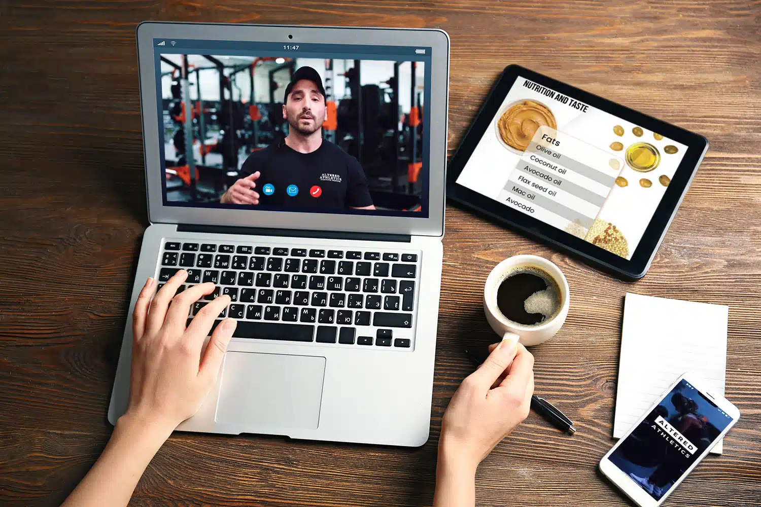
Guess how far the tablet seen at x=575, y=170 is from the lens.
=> Close to 0.800 m.
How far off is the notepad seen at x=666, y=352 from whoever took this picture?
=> It's about 0.729 m away.
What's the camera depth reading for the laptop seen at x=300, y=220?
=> Maybe 0.776 m.
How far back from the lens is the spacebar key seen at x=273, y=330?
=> That's 0.736 m.
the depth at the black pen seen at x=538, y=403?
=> The depth is 0.720 m.
